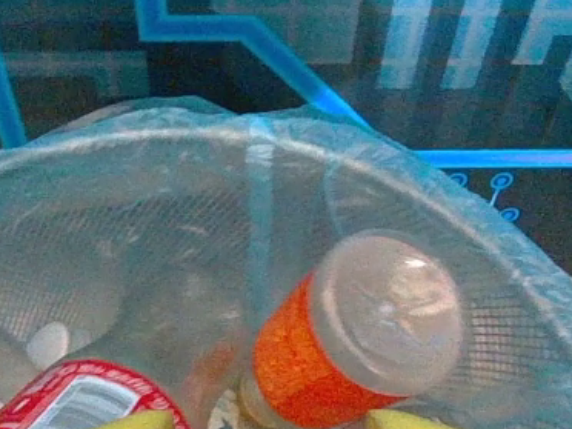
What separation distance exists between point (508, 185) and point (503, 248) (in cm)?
28.8

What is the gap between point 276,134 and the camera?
0.24 meters

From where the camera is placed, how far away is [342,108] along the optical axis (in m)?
0.41

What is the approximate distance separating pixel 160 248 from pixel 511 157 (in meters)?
0.30

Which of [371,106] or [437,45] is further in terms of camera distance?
[371,106]

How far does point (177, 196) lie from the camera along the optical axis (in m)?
0.25

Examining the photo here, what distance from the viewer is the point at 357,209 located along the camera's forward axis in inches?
9.38

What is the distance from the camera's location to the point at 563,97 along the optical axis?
0.42 meters

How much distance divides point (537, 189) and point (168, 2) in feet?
1.04

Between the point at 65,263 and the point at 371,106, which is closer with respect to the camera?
the point at 65,263

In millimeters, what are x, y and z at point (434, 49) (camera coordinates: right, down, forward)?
(93, -104, 384)

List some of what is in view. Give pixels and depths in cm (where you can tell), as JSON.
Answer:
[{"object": "red-labelled bottle", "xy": [66, 405], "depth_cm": 15.9}, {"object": "orange-labelled bottle", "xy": [366, 335]}]

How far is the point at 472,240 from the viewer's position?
0.21 metres

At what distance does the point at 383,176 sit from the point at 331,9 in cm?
16.5

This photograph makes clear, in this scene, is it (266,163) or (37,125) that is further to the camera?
(37,125)

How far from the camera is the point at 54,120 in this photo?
39.5 cm

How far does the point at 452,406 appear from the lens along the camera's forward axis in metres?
0.22

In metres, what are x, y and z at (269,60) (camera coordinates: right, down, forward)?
(-0.010, -0.096, 0.378)
